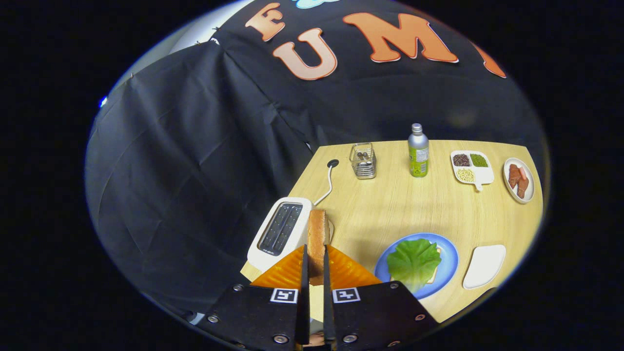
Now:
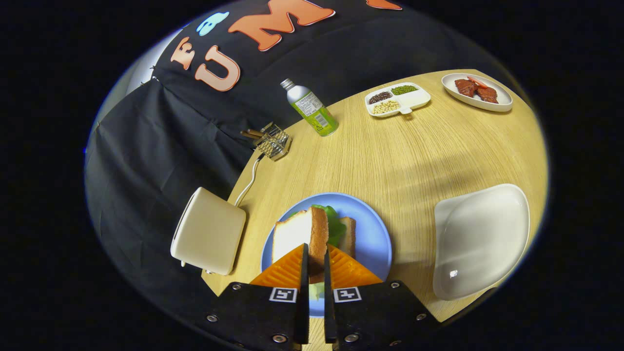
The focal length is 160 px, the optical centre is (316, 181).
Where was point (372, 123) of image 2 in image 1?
[454, 184]
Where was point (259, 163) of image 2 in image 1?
[332, 170]
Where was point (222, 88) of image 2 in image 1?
[303, 76]
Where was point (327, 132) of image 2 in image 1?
[419, 175]
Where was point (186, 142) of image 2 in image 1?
[238, 117]
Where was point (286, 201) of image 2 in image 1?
[384, 227]
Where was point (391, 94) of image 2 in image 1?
[470, 162]
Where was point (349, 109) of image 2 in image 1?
[434, 157]
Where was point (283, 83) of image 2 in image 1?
[418, 128]
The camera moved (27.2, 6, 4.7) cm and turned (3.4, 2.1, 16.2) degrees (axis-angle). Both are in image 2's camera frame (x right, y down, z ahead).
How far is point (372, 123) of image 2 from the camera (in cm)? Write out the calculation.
In image 1: (454, 184)
Lens distortion: too large to triangulate
Depth by eye: about 32.6 cm
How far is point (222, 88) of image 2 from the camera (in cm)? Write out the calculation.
In image 1: (303, 76)
Lens distortion: too large to triangulate
Depth by eye: about 63.5 cm
